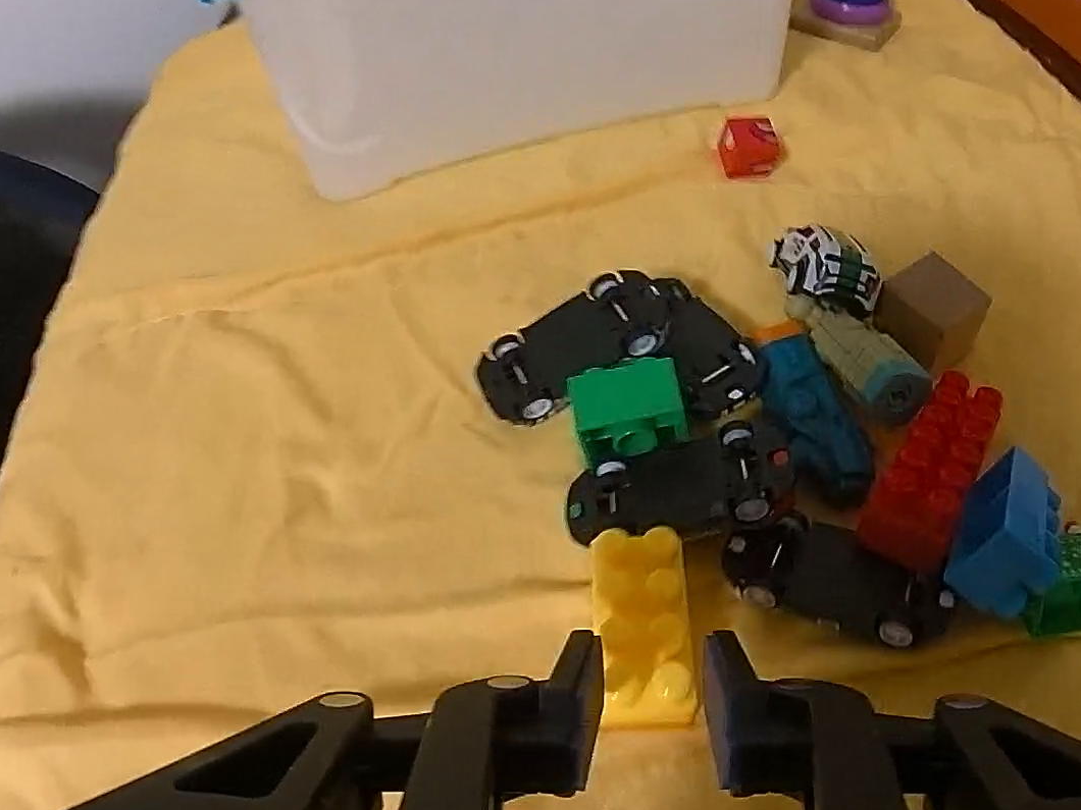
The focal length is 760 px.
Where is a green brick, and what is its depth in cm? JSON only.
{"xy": [629, 407], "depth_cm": 21.5}
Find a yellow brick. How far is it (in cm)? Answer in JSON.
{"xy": [648, 621], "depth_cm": 18.2}
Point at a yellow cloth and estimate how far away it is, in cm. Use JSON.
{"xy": [245, 468], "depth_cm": 23.9}
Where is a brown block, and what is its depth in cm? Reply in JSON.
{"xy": [935, 315], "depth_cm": 23.7}
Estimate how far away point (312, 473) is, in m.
0.238
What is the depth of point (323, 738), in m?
0.082
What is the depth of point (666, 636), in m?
0.179
